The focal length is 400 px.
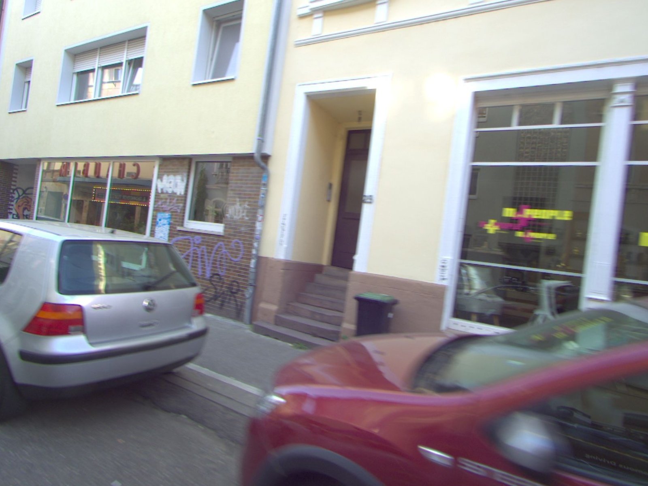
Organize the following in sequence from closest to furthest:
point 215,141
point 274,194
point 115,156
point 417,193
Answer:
point 417,193 → point 274,194 → point 215,141 → point 115,156

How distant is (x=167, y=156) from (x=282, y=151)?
278 centimetres

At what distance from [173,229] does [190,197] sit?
0.70 m

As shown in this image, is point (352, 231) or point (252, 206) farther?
point (352, 231)

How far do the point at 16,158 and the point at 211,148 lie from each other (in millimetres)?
7783

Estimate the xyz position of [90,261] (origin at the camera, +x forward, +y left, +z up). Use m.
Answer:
(3.67, 2.16, -0.17)

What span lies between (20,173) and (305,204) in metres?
11.2

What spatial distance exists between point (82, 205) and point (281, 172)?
3306 centimetres

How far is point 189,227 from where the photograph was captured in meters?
7.89

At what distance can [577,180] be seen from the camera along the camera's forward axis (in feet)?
28.3

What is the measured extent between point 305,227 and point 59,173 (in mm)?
8493

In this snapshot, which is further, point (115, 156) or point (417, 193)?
point (115, 156)

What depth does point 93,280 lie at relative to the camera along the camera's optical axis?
3.24 meters

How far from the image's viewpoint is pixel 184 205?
7874 mm

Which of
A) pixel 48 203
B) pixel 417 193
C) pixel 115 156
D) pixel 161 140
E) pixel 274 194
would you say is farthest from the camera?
pixel 48 203

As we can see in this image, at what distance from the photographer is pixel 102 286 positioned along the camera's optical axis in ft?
11.7

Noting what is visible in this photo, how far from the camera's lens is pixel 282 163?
6.72 metres

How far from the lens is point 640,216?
814 cm

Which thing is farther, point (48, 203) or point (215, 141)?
point (48, 203)

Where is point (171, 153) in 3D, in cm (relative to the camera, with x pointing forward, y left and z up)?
(793, 303, 171)

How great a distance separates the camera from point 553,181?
898 cm

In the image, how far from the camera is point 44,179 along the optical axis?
1096 cm

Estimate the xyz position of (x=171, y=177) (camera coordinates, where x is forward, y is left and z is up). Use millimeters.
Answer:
(8090, 3090, 1282)
